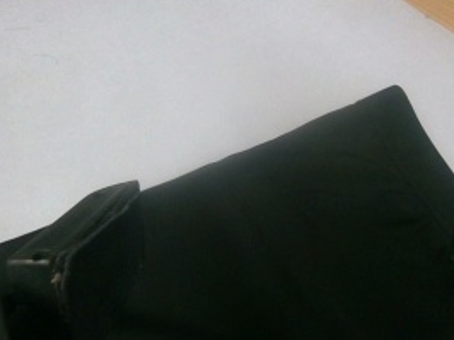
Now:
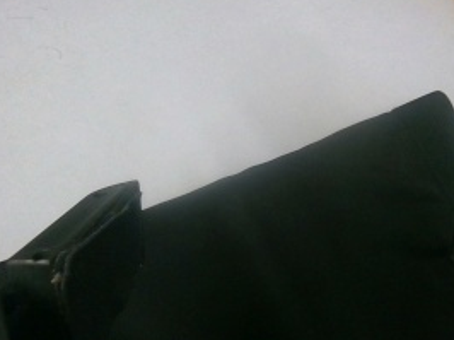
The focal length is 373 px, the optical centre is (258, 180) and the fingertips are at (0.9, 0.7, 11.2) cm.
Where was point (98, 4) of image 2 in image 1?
[89, 16]
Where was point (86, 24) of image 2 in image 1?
[79, 34]
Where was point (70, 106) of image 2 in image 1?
[66, 106]
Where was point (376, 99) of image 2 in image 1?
[341, 93]
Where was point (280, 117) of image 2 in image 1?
[258, 110]
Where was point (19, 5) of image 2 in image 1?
[16, 18]
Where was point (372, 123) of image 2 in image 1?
[339, 114]
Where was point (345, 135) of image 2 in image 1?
[315, 125]
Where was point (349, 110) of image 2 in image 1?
[318, 103]
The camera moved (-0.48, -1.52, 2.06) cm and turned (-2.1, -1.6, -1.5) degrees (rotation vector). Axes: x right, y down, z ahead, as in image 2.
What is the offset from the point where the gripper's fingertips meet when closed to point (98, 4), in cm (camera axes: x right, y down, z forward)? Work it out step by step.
Match in image 1: (89, 16)
Lens distortion: small
With the camera's turn undone = (89, 16) rotated by (2.1, 1.6, 1.5) degrees = (103, -3)
Disparity in y = -3 − 4 = -7 px, too small to triangulate
Depth ≈ 25.8 cm
Right of the camera ≈ -11.2 cm
Down from the camera ≈ -12.3 cm
Offset = (right, down, depth) − fingertips = (-11.2, -12.3, 25.8) − (0.9, 0.7, 11.2) = (-12.1, -13.0, 14.6) cm
Would closing now pinch that exact spot? no
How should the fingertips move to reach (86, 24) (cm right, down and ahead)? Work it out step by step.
Match in image 1: (79, 34)
Lens distortion: small
With the camera's turn undone = (79, 34) rotated by (2.1, 1.6, 1.5) degrees = (93, 15)
Disparity in y = 15 − 24 = -9 px, too small to triangulate
Depth ≈ 24.5 cm
Right of the camera ≈ -11.5 cm
Down from the camera ≈ -10.3 cm
Offset = (right, down, depth) − fingertips = (-11.5, -10.3, 24.5) − (0.9, 0.7, 11.2) = (-12.4, -11.0, 13.3) cm
Would closing now pinch that exact spot? no
